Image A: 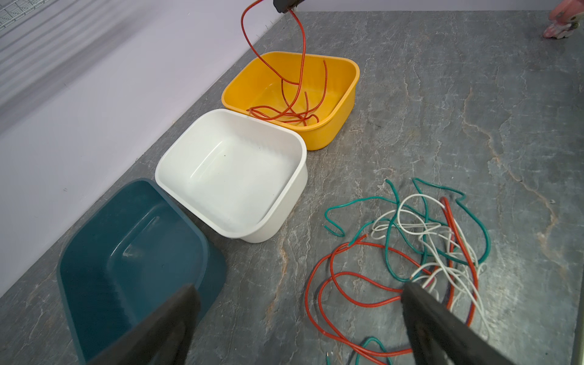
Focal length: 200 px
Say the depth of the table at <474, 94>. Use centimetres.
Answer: Somewhere near 32.8 centimeters.
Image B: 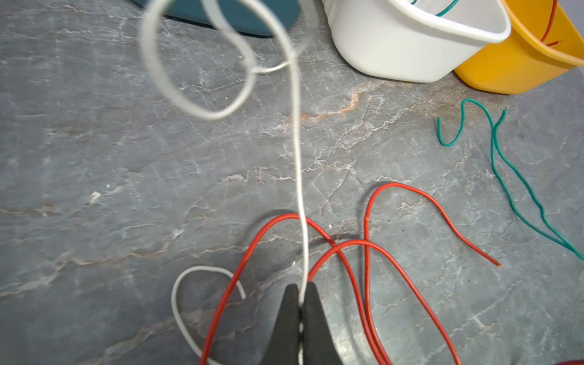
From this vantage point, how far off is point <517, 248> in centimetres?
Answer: Around 19.3 centimeters.
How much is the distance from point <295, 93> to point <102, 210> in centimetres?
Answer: About 14.3 centimeters apart.
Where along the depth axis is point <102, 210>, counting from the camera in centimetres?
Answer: Close to 10.5 centimeters.
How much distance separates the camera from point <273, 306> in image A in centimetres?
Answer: Its depth is about 25.3 centimeters.
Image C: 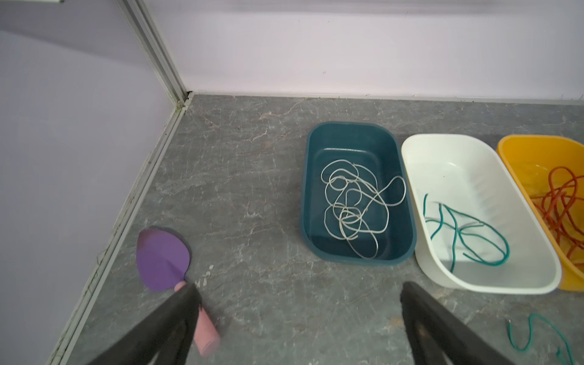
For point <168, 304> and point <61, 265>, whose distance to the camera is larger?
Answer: I think point <61, 265>.
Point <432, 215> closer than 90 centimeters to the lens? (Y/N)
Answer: Y
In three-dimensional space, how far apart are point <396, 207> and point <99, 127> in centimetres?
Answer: About 54.3 centimeters, straight-line.
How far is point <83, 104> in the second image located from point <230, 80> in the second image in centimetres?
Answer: Roughly 8.6 centimeters.
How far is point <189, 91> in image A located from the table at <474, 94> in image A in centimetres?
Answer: 62.9 centimeters or so.
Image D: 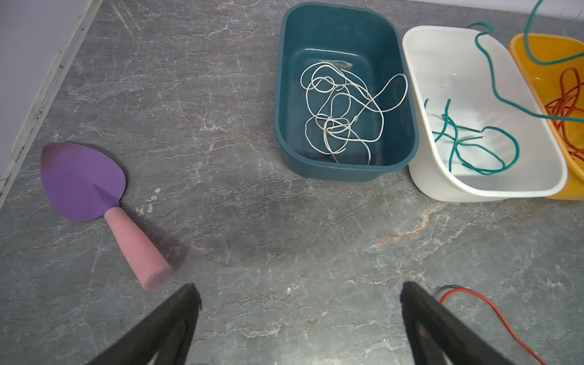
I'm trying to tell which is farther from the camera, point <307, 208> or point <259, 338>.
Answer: It would be point <307, 208>.
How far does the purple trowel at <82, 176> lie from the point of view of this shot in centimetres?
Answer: It's about 24.0 centimeters away.
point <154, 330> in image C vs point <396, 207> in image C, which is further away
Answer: Point <396, 207> in image C is the more distant one.
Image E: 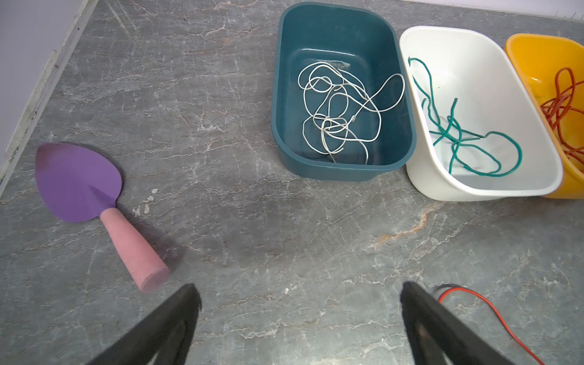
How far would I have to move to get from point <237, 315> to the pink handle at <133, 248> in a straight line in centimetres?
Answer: ~12.0 centimeters
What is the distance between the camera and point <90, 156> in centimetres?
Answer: That's 24.4 centimeters.
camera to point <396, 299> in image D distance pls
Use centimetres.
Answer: I'd estimate 23.3 centimeters.
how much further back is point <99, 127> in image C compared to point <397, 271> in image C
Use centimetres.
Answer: Roughly 5.5 centimeters.
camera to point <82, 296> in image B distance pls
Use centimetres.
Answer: Estimated at 9.3 centimeters.
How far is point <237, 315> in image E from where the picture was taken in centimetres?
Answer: It's 21.4 centimeters away.
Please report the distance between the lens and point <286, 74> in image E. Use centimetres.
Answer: Depth: 31.7 centimeters.
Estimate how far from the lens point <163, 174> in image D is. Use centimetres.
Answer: I'd estimate 25.8 centimeters.
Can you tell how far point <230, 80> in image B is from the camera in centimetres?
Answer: About 15.3 centimeters from the camera.
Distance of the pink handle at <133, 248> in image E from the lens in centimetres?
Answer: Somewhere near 19.8 centimeters.
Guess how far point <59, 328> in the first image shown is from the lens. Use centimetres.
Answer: Somewhere near 31.8 centimeters.
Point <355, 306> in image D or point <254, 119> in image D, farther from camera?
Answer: I'd go with point <254, 119> in image D.
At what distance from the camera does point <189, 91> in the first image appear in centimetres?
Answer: 56.2 centimeters from the camera.
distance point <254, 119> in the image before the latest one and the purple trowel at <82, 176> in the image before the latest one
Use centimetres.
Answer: Roughly 21.3 centimeters in a straight line.
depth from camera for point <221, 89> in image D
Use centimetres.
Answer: 31.0 centimeters or so.
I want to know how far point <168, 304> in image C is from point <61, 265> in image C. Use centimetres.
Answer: Just about 41.2 centimeters.
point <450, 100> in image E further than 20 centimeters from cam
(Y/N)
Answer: Y
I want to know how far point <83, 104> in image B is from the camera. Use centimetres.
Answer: 11.8 centimeters or so.
